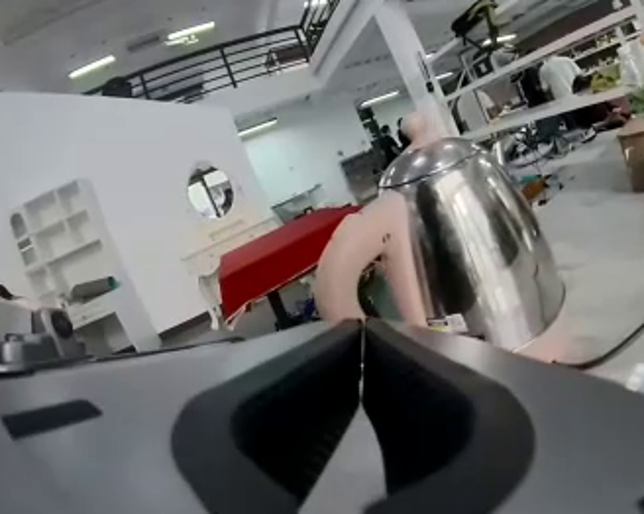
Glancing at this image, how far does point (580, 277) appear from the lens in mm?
267

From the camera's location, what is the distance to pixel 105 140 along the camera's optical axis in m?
2.638

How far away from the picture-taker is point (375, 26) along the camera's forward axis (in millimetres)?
2760

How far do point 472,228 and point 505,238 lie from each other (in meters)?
0.029

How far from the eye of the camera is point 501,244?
0.669 feet

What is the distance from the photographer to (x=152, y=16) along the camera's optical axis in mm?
4886

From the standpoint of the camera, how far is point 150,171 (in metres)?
2.854

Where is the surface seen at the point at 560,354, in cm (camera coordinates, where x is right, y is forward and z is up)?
(19.4, 20.9, -9.4)

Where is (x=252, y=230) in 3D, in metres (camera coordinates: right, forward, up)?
(-0.741, 3.168, 0.265)

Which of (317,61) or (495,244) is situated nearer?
(495,244)

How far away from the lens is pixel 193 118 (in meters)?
2.915

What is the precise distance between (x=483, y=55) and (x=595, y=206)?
231.2 cm

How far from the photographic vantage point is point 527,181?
8.339ft

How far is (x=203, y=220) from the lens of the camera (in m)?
3.085

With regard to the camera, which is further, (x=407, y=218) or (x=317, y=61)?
(x=317, y=61)

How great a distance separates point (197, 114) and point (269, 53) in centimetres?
256.1

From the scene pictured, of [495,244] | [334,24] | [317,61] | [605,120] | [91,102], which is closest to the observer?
[495,244]

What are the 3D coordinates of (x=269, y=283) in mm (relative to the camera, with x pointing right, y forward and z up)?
(-219, 1288, -114)

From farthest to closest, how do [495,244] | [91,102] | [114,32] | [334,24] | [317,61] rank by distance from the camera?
[114,32] → [317,61] → [334,24] → [91,102] → [495,244]

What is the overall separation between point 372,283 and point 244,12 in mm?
7659

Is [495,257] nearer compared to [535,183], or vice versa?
[495,257]

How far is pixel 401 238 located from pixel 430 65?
3.009m

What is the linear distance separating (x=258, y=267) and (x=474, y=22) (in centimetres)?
225.0
